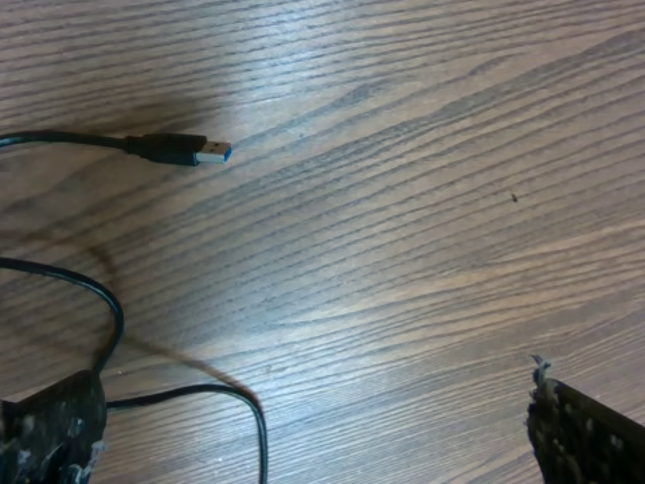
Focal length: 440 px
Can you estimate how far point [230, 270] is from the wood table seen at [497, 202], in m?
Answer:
0.164 m
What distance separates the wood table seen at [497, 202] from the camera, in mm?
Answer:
265 mm
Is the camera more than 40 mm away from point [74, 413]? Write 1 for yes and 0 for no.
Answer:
1
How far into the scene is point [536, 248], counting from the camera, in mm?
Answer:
283 mm
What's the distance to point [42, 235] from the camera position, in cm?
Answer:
21.2 cm
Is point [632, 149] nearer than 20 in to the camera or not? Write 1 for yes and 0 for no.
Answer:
1
